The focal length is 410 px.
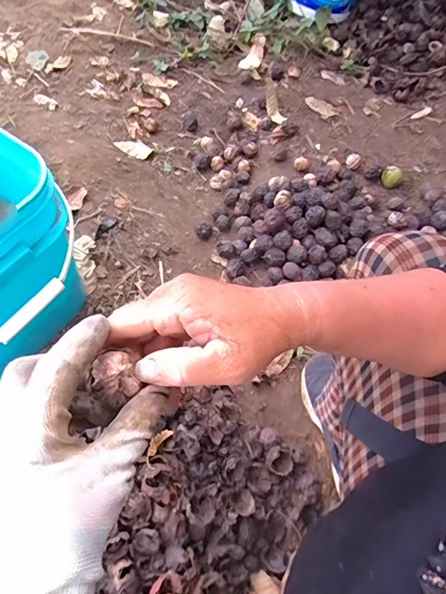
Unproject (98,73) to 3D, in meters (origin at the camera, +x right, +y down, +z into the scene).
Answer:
(-0.382, -0.684, 1.258)

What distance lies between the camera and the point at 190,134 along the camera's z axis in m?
1.132

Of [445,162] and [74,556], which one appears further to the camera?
[445,162]

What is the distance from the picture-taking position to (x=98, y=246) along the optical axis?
0.900 meters

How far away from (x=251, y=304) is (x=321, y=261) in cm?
64.0

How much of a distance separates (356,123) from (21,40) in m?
1.127

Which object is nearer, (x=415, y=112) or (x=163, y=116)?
(x=163, y=116)

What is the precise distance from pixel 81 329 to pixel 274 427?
54.9cm

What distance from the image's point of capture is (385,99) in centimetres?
131.3

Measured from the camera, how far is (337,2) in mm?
1483

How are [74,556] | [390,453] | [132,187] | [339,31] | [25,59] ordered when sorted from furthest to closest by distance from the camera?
[339,31]
[25,59]
[132,187]
[390,453]
[74,556]

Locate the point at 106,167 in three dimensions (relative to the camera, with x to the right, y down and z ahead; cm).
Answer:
(-29.9, -33.3, 105.5)

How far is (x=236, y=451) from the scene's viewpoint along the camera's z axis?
0.675 m

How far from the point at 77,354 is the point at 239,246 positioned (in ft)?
2.326

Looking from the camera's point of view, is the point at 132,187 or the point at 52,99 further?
the point at 52,99

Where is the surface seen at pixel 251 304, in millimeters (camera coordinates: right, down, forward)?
(18, 5, 258)

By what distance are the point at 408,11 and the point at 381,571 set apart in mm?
1905

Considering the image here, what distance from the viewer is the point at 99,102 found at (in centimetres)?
119.2

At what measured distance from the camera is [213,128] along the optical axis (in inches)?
45.32

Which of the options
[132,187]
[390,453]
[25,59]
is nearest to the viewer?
[390,453]

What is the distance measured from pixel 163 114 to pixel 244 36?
1.546ft

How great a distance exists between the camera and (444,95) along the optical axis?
1.357 metres

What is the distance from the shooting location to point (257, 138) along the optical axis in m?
1.149
